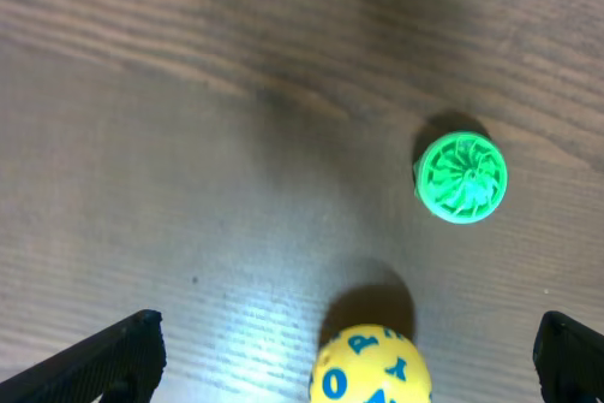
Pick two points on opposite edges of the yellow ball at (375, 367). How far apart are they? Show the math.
Real size ≈ 5.8 cm
Edge pixels: (314, 367), (425, 367)
Apparent size = 425 - 314 = 111 px
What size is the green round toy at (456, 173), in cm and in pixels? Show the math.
Real size ≈ 5.2 cm
Edge pixels: (426, 150), (498, 205)
Apparent size = √((498 - 426)² + (205 - 150)²) = 91 px
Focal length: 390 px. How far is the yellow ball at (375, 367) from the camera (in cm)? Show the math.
Depth = focal length × real size / apparent size = 390 × 5.8 / 111 = 20.4 cm
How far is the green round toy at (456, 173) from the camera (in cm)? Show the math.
Depth = focal length × real size / apparent size = 390 × 5.2 / 91 = 22.3 cm
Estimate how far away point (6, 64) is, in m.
0.229
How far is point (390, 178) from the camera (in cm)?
24.5
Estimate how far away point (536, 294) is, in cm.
25.2
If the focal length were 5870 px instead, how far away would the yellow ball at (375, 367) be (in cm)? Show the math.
Depth = focal length × real size / apparent size = 5870 × 5.8 / 111 = 306.7 cm
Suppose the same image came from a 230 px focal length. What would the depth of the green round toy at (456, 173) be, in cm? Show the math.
Depth = focal length × real size / apparent size = 230 × 5.2 / 91 = 13.1 cm
